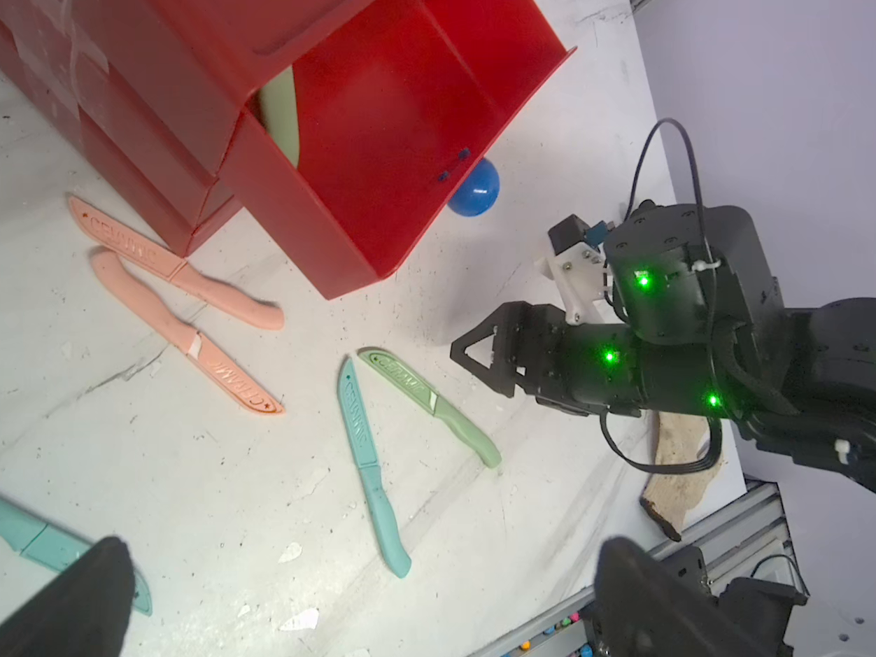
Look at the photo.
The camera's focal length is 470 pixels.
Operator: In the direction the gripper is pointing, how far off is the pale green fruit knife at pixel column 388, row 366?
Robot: 287 millimetres
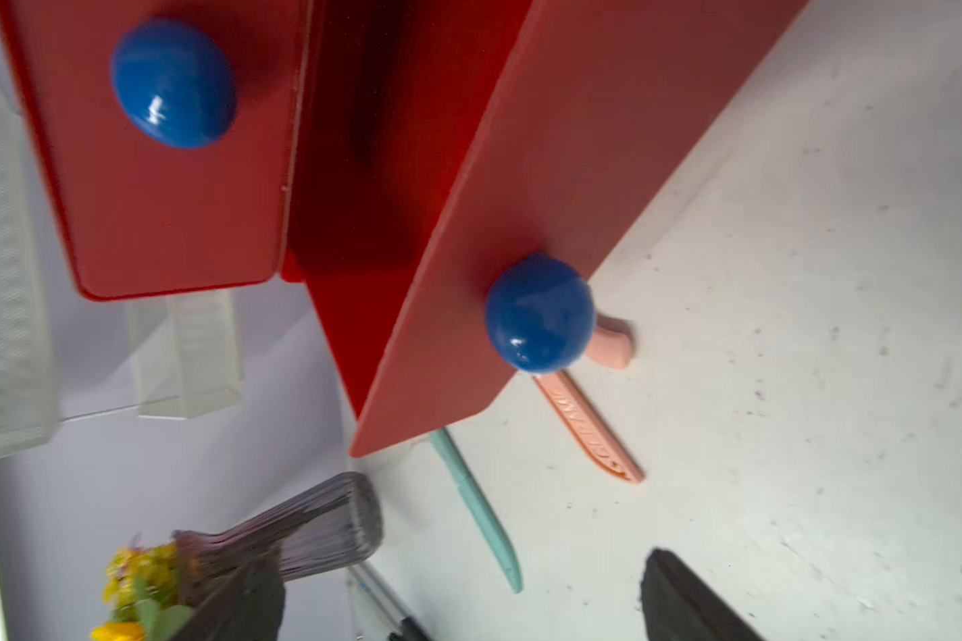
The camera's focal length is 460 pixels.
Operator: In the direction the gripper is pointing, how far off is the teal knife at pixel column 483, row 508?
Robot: 196 millimetres
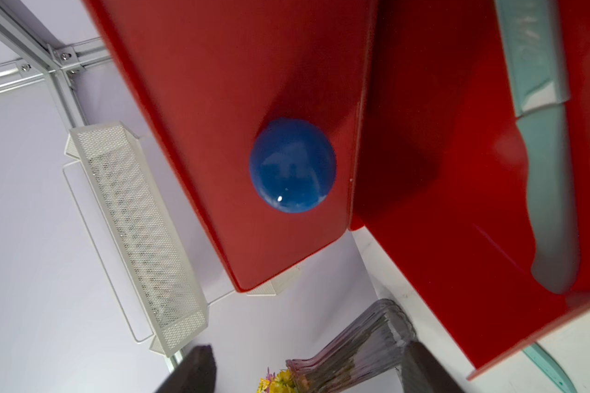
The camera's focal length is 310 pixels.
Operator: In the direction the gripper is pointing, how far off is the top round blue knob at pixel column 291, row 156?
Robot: 34 millimetres
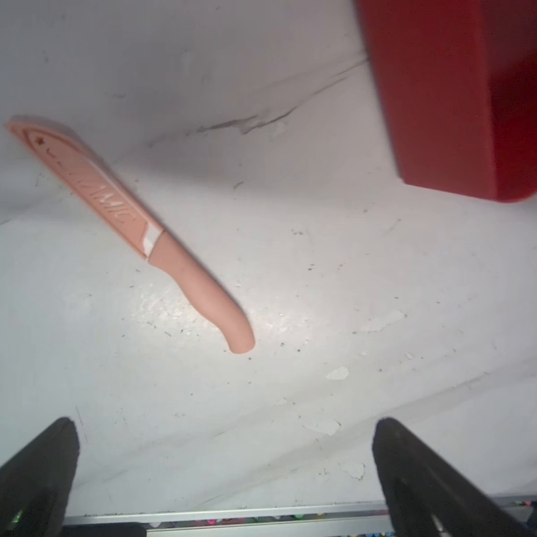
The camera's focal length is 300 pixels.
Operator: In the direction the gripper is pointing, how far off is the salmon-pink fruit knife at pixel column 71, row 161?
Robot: 95 millimetres
